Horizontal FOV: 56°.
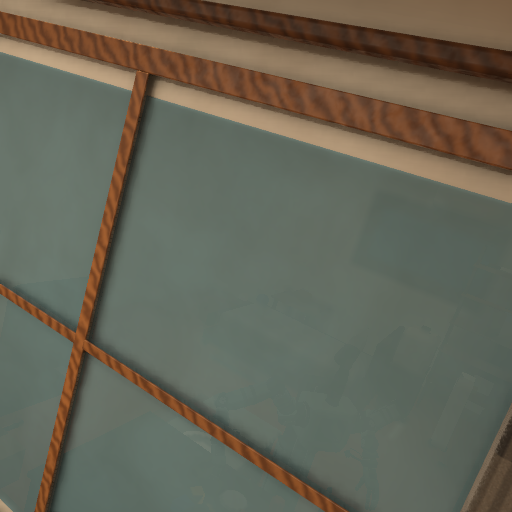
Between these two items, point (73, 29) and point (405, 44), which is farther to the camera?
point (73, 29)

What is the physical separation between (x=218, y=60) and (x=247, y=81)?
11.9 cm

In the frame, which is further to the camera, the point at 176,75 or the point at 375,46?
the point at 176,75

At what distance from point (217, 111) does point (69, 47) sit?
496mm

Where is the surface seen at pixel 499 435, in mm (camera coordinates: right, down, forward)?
(387, 285, 762)

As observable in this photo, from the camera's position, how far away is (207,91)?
110.2cm

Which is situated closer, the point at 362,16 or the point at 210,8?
the point at 362,16

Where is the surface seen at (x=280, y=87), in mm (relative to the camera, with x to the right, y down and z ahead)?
(50, -344, 979)

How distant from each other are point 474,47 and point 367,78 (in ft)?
0.673

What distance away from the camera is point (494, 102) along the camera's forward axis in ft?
2.687

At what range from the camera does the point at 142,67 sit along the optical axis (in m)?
1.153

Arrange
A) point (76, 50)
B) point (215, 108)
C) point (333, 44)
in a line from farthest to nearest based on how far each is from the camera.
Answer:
point (76, 50)
point (215, 108)
point (333, 44)

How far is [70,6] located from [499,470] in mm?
1450

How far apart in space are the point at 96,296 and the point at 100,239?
168 mm

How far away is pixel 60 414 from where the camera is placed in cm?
137.2

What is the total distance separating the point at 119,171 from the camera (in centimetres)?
121.0

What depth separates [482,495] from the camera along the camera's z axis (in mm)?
751

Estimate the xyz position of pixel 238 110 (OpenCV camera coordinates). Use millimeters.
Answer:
(-39, -323, 1064)

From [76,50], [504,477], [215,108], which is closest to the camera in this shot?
[504,477]

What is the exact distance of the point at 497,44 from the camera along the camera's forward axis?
812mm

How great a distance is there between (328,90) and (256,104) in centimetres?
17.9

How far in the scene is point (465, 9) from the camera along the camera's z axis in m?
0.833

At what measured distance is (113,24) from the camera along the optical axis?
123.0 cm
